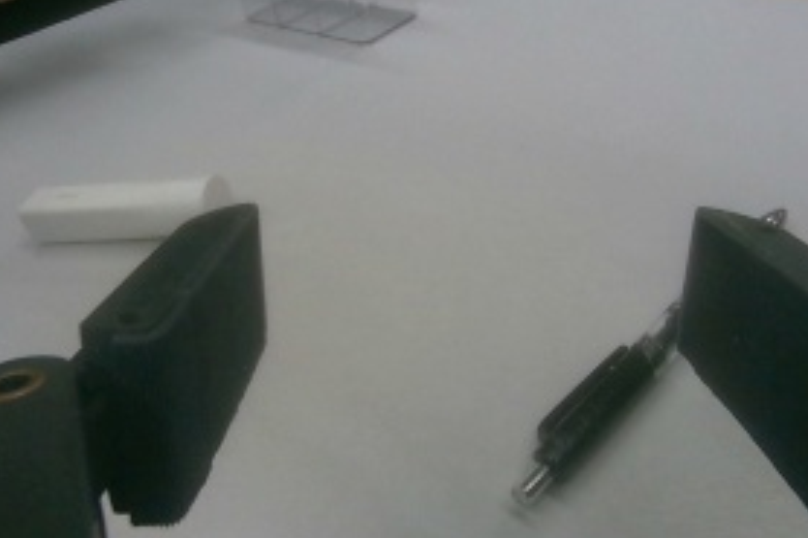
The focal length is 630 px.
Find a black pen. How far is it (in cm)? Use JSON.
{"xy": [579, 417], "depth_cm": 17.6}
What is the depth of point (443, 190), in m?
0.28
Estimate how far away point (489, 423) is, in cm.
18.6
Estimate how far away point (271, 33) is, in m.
0.45
